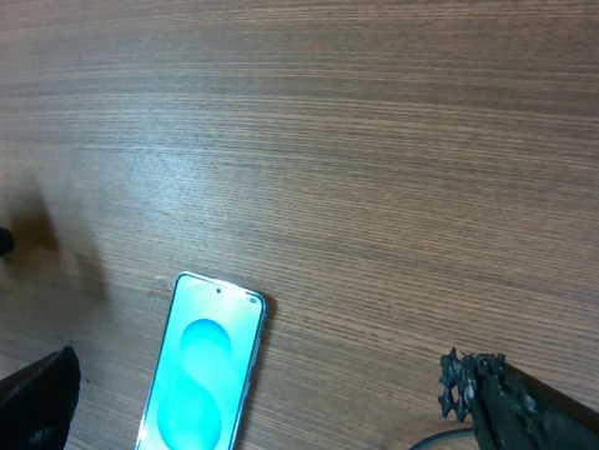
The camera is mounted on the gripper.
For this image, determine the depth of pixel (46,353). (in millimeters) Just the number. 311
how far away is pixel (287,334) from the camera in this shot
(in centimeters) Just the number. 26.2
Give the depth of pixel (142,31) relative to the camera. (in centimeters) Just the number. 32.2
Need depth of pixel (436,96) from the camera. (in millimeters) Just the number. 255
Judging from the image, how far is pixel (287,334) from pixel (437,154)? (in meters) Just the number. 0.146
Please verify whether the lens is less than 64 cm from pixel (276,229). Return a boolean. true
